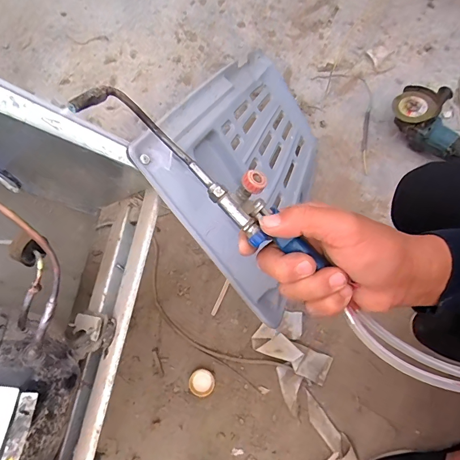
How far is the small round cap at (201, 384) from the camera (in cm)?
72.5
